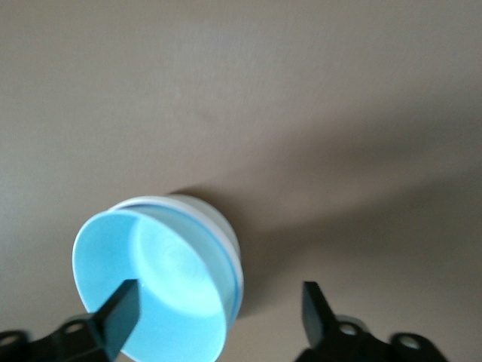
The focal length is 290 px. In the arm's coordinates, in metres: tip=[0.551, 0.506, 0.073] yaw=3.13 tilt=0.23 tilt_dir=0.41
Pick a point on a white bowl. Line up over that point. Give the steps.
White bowl: pixel (221, 223)
Going straight down, the gripper lands at: (248, 236)
Offset right in the image ~ -0.018 m
Offset up in the image ~ 0.015 m
Image right, in the arm's axes = (cos(yaw), sin(yaw)) = (cos(3.13), sin(3.13)) = (-1.000, 0.012)
Image up, in the arm's axes = (-sin(yaw), cos(yaw)) = (-0.012, -1.000)
Move = offset right * image right + offset up * image up = -0.018 * (-1.000, 0.012) + 0.015 * (-0.012, -1.000) = (0.018, -0.015) m
Target = tip + move = (0.551, 0.506) + (0.018, -0.015) = (0.569, 0.491) m
Distance to move = sqrt(0.018**2 + (-0.015)**2) = 0.023 m
Lined up to begin with (within 0.02 m)? 0.023 >= 0.02, so no
